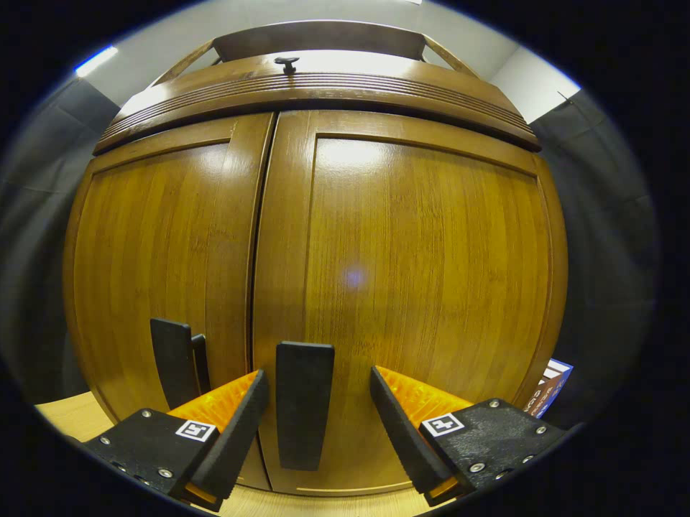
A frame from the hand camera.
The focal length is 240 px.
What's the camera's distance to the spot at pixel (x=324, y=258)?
151 millimeters
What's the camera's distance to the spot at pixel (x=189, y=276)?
150 millimeters
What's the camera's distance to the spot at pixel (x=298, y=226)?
152 millimeters
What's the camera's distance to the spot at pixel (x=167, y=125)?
153 millimeters
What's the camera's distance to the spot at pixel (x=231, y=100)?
156 millimeters
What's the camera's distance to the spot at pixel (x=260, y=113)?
163 millimeters
